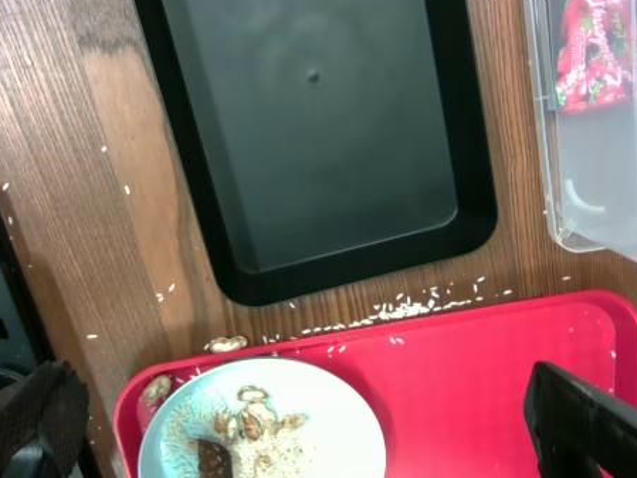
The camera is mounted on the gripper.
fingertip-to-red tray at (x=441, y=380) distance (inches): 12
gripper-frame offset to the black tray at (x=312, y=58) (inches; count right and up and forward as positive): [0, 1, 10]
